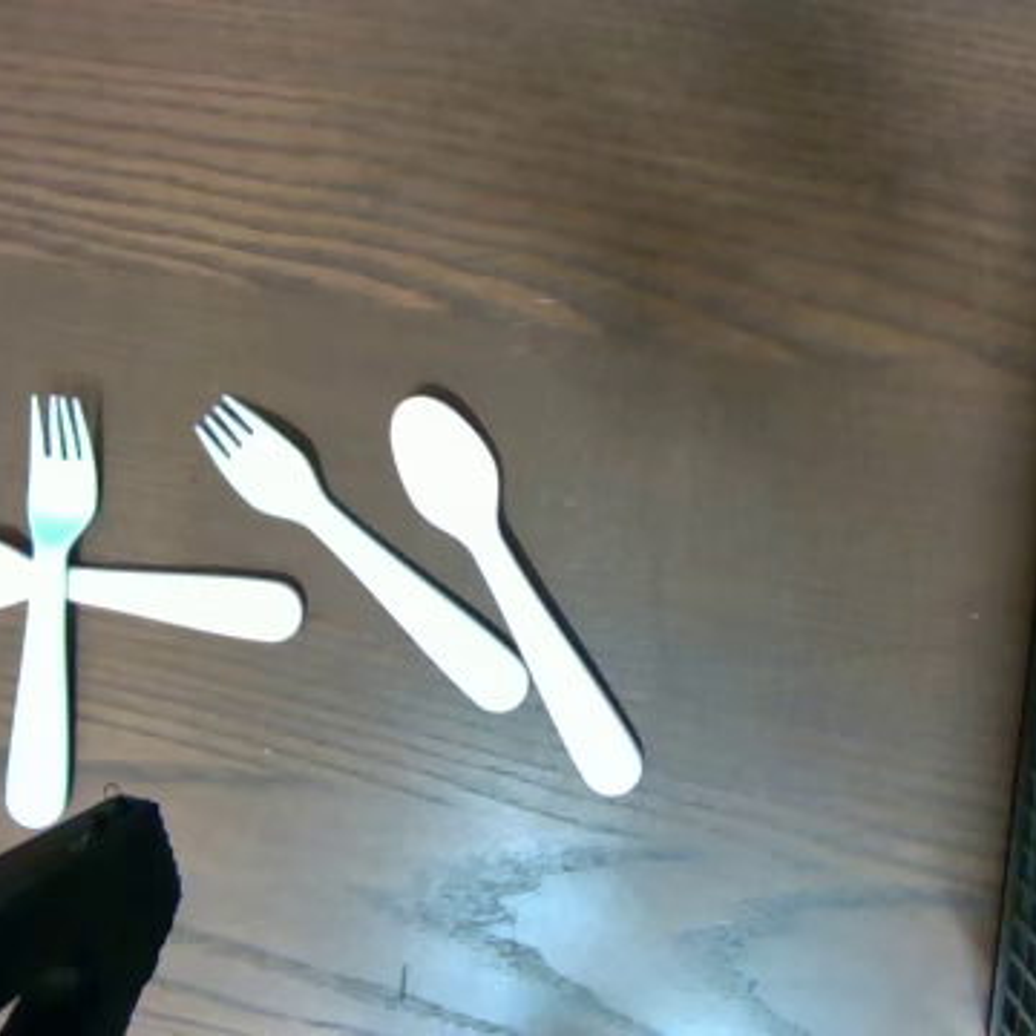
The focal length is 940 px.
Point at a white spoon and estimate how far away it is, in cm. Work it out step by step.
Location: (444, 459)
Edges: (405, 401), (638, 777)
Size in pixels = sqrt((638 - 405)**2 + (777 - 401)**2) = 442 px
Actual size ~ 16.2 cm
Depth = focal length * actual size / size in pixels = 940 * 16.2 / 442 = 34.5 cm
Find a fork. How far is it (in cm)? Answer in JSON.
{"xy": [64, 487], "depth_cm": 35.3}
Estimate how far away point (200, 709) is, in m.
0.351
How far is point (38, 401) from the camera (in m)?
0.360
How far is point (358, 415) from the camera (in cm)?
35.3
